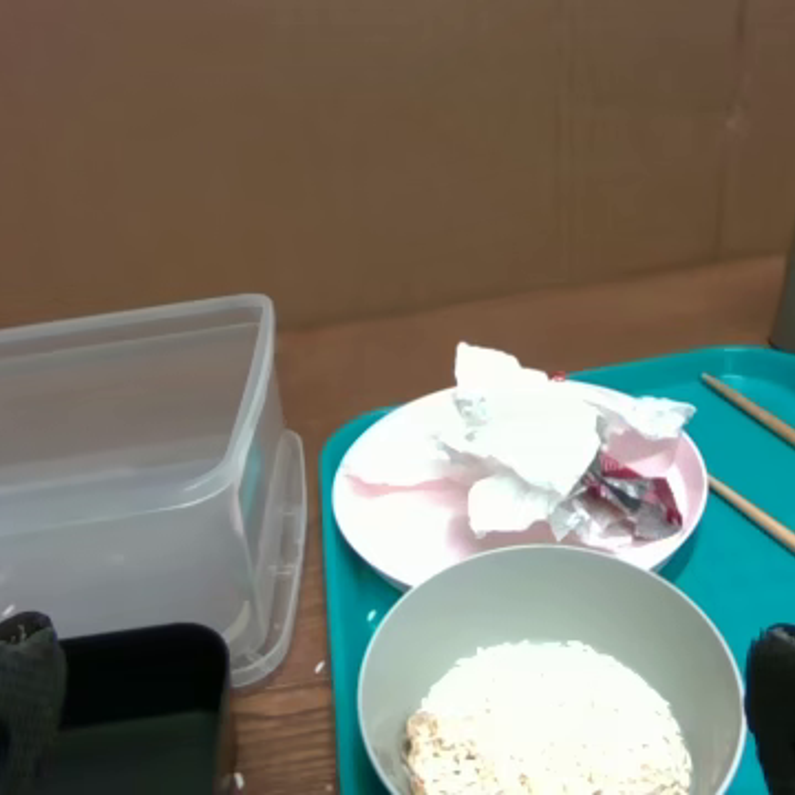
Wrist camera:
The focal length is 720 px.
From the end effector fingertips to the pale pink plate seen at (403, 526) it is 0.271 m.
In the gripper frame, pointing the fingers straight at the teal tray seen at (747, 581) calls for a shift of 0.148 m right and 0.135 m down.
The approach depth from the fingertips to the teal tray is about 0.173 m.
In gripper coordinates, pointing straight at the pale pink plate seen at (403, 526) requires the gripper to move down.
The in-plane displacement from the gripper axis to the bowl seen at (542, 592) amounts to 0.052 m right and 0.117 m down.
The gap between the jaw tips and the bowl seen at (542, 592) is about 0.194 m.
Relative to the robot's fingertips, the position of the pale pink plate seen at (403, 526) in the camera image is higher.
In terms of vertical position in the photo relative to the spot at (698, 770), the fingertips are further up.
